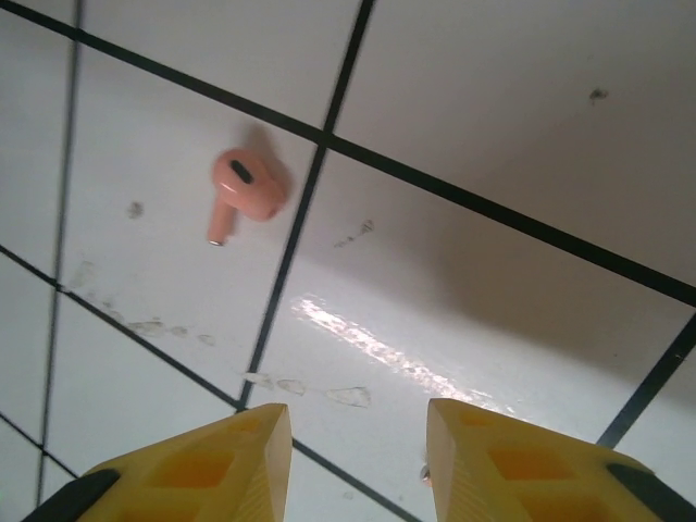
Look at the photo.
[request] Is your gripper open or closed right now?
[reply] It's open
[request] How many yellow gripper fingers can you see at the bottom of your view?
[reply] Two fingers
[request] The spot at 249,41 vs the spot at 522,131, which is nearer the lens?
[reply] The spot at 522,131 is nearer the lens.
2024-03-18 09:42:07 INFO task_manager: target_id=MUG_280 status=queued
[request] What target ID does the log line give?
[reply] MUG_280
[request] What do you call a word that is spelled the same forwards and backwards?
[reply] A word that reads the same in both directions is called a palindrome.
[request] Quick check: how far is the spot at 522,131 from the spot at 249,41? A rough figure will do.
[reply] About 78 mm, straight-line.
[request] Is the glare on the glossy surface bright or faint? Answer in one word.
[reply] Bright
